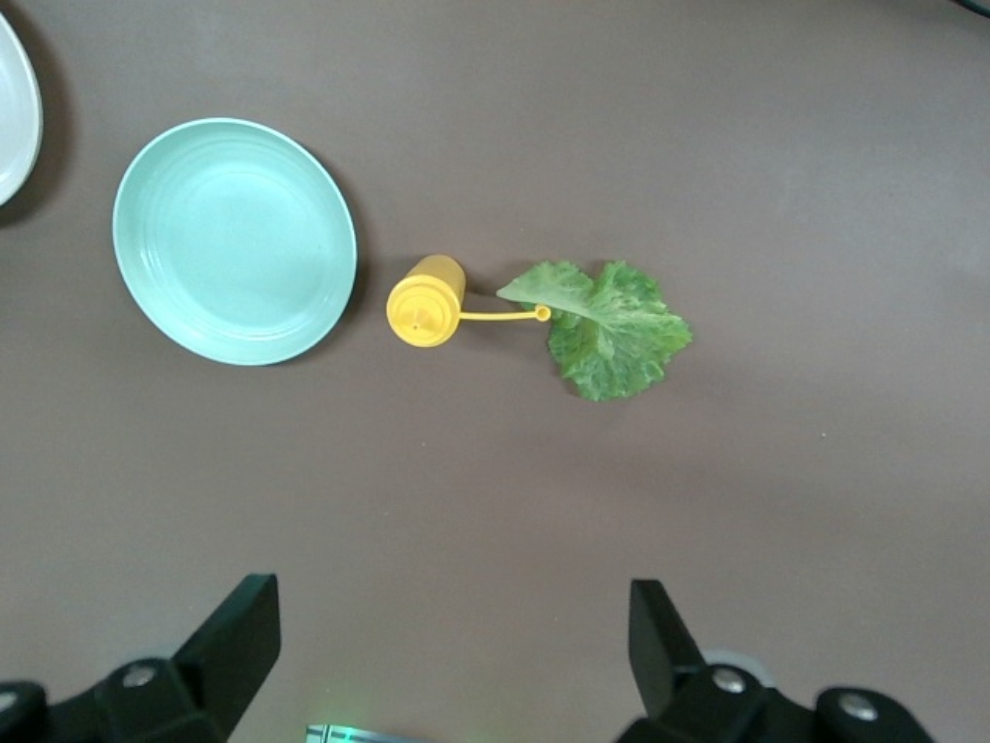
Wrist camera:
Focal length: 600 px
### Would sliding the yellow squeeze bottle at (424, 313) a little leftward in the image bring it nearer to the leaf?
No.

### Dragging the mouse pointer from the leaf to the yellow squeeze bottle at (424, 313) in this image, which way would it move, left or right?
Left.

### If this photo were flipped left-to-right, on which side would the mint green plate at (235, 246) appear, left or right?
Right.

